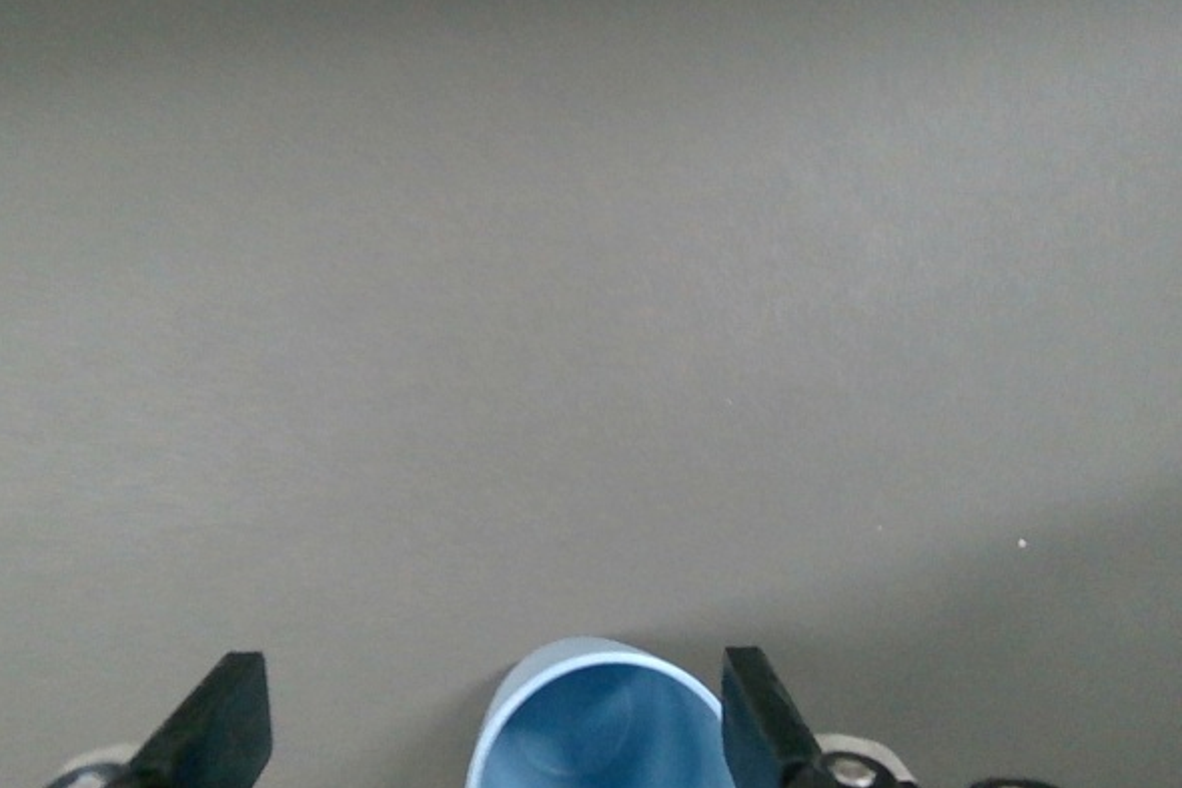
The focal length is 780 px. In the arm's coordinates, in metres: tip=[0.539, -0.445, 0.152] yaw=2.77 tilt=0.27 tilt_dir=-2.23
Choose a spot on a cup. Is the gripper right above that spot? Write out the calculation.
Cup: at (592, 784)
Where the gripper would land: (494, 623)
Offset right in the image ≈ 0.037 m
Offset up in the image ≈ -0.062 m
Image right, in the arm's axes = (cos(yaw), sin(yaw)) = (cos(2.77), sin(2.77)) = (-0.932, 0.363)
Image up, in the arm's axes = (-sin(yaw), cos(yaw)) = (-0.363, -0.932)
Move = offset right × image right + offset up × image up = 0.037 × (-0.932, 0.363) + (-0.062) × (-0.363, -0.932) = (-0.012, 0.071) m
New position = tip + move = (0.539, -0.445) + (-0.012, 0.071) = (0.527, -0.374) m
Distance to move = √((-0.012)² + 0.071²) = 0.072 m
Lined up (within 0.02 m)? 0.072 ≥ 0.02, so no
